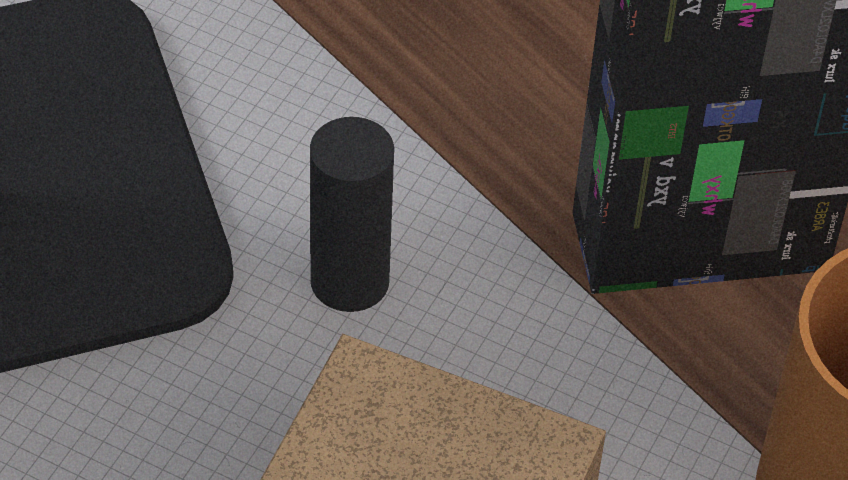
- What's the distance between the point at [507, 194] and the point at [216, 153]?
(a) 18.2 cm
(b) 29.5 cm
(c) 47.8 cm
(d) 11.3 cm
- d
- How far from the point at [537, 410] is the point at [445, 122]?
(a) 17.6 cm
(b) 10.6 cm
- a
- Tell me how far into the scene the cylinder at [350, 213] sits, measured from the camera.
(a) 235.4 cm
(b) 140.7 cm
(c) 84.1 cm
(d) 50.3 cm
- c
